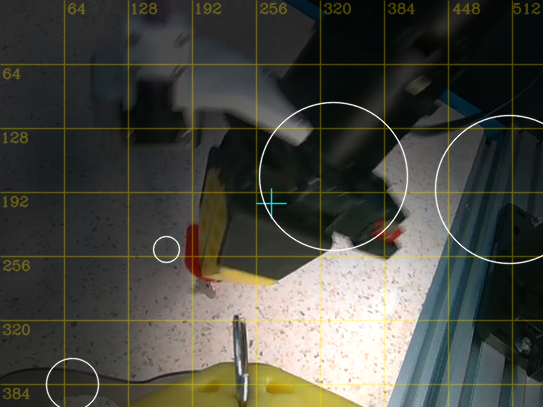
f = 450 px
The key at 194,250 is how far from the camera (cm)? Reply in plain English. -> Its depth is about 25 centimeters.
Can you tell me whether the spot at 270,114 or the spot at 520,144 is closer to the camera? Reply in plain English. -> That's the spot at 270,114.
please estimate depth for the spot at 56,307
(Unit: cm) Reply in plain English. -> About 26 centimeters from the camera.
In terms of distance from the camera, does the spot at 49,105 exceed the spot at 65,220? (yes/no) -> yes
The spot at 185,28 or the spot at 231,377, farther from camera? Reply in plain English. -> The spot at 185,28, by depth.
